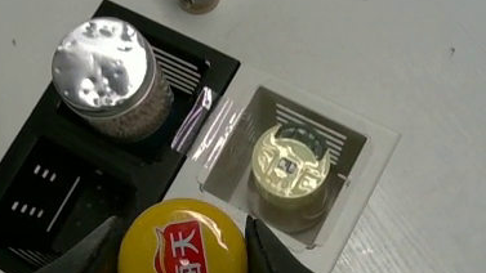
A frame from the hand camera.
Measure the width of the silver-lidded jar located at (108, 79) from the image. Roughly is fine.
55 millimetres.
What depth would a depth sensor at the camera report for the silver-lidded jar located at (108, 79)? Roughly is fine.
281 millimetres.
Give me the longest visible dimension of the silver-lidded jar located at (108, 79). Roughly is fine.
79 millimetres.
